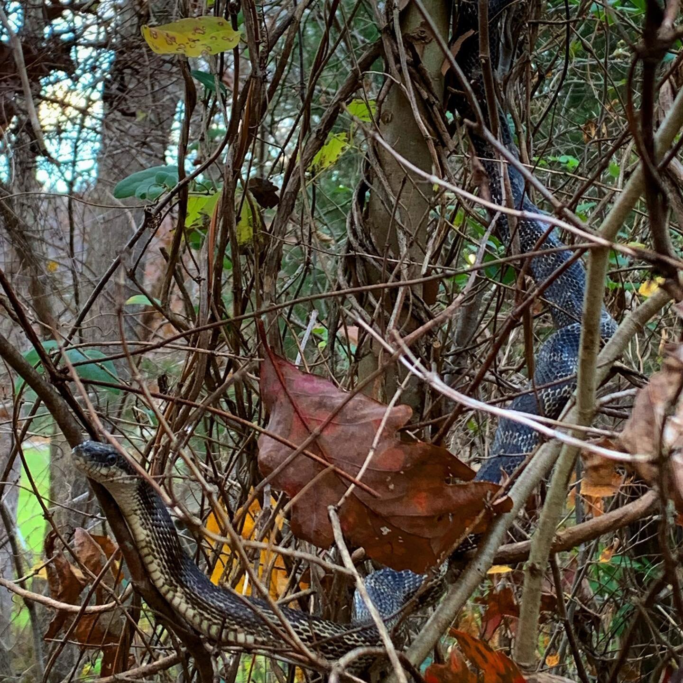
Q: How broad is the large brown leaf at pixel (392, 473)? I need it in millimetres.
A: about 129 mm
